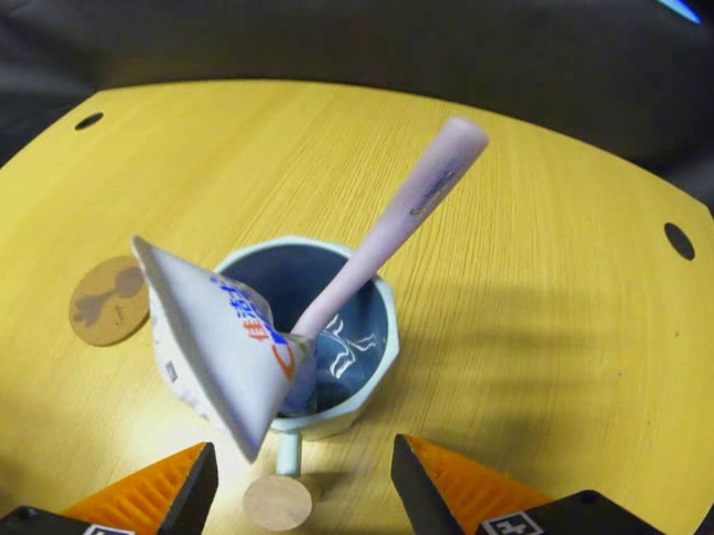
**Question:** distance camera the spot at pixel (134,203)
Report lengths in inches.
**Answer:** ~11.0 inches.

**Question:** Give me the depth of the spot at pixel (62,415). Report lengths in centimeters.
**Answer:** ~16.2 centimeters.

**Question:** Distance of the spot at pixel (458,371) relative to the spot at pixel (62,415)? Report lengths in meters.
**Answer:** ~0.270 meters.

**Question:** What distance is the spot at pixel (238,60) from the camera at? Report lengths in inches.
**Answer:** ~15.4 inches.

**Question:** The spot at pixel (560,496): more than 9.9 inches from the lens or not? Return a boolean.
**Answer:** False

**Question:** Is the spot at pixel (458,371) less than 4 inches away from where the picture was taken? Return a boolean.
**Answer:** False

